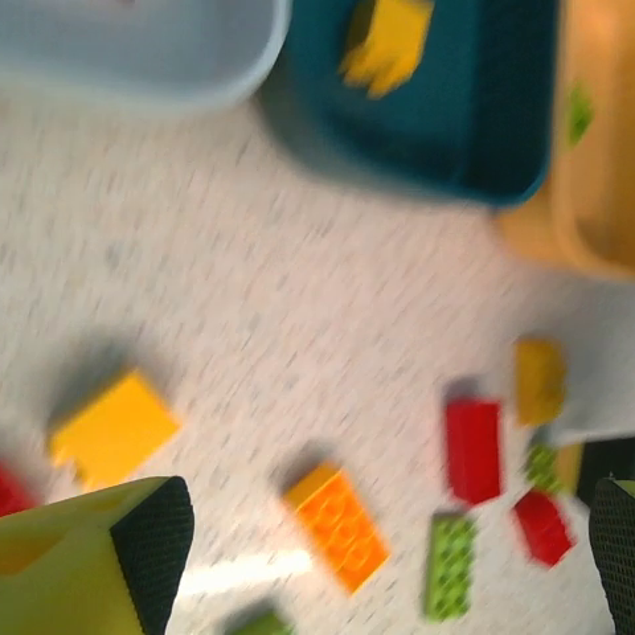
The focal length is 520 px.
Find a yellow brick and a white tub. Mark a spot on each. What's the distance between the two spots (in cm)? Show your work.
Yellow brick: at (126, 423), depth ≈ 20.5 cm
White tub: at (147, 56), depth ≈ 23.4 cm
Gap in the image plane ≈ 16.2 cm
Depth gap = 23.4 - 20.5 = 2.9 cm
Distance = sqrt(gap in the image plane^2 + depth gap^2) = sqrt(16.2^2 + 2.9^2) = 16.5 cm
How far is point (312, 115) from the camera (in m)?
0.211
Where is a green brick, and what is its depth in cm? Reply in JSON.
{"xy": [453, 532], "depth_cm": 32.8}
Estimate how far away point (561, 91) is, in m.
0.294
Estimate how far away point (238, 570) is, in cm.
26.3
